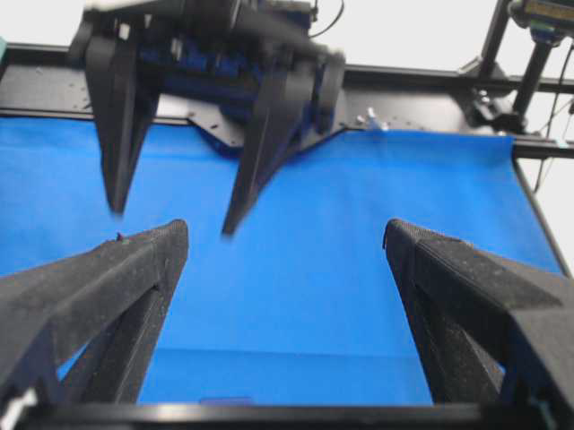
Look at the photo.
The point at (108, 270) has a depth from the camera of 11.5 cm.
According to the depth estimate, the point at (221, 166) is 63.4 cm from the camera.
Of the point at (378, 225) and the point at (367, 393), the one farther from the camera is the point at (378, 225).
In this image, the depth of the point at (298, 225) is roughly 57.4 cm.
